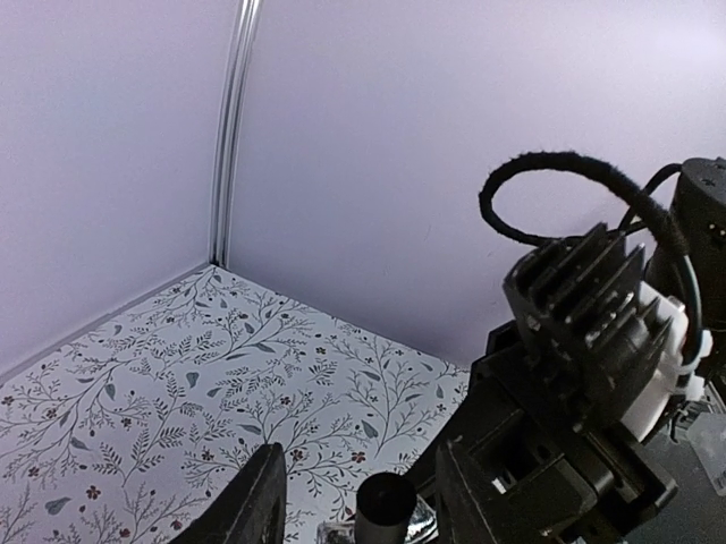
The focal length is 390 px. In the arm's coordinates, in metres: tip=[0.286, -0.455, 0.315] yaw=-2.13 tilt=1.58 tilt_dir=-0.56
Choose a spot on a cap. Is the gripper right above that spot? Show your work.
Cap: at (386, 502)
Spot straight below the gripper: below the image
Error right in the image ≈ 0.007 m
Error up in the image ≈ -0.012 m (as if seen from straight overhead; perspective puts the point's pixel above the landing spot)
Image right, in the arm's axes = (cos(yaw), sin(yaw)) = (cos(-2.13), sin(-2.13)) = (-0.531, -0.848)
Image up, in the arm's axes = (-sin(yaw), cos(yaw)) = (0.848, -0.531)
Move = error right × image right + error up × image up = 0.007 × (-0.531, -0.848) + (-0.012) × (0.848, -0.531) = (-0.014, 0.000) m
Goal = tip + move = (0.286, -0.455) + (-0.014, 0.000) = (0.272, -0.455) m
Length of the move = √((-0.014)² + 0.000²) = 0.014 m
Lined up (within 0.02 m)? 0.014 < 0.02, so yes
